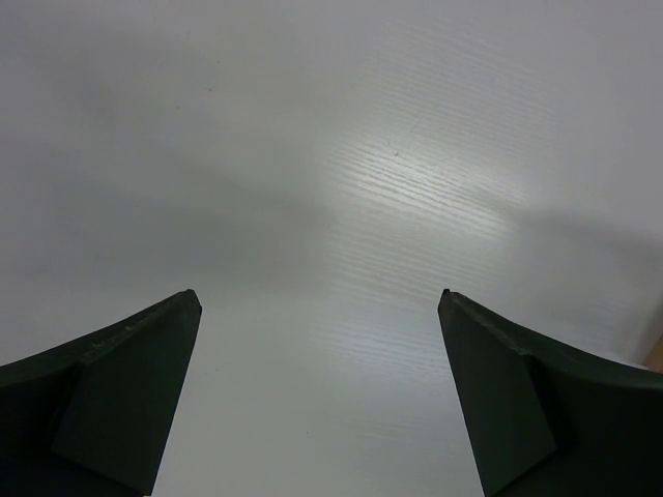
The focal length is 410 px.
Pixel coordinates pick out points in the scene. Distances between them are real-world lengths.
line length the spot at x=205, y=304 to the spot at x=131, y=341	0.170m
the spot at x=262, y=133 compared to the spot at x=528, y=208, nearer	the spot at x=262, y=133
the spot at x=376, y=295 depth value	0.281m
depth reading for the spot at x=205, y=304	0.265m
